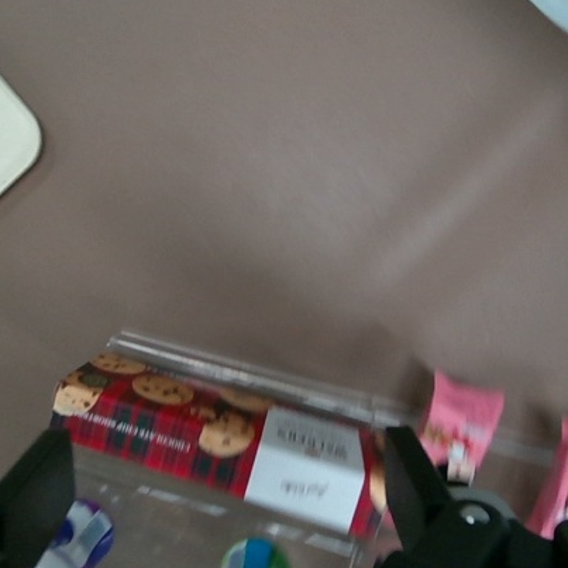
* **lateral gap from the fingertips to the red cookie box seen at [214, 437]:** 2.7cm left.
* **the red cookie box seen at [214, 437] ahead of fingertips along the tool axis:** 19.7cm.
* **Cam-frame fingertip up/down to face the red cookie box seen at [214, 437]:** Down.
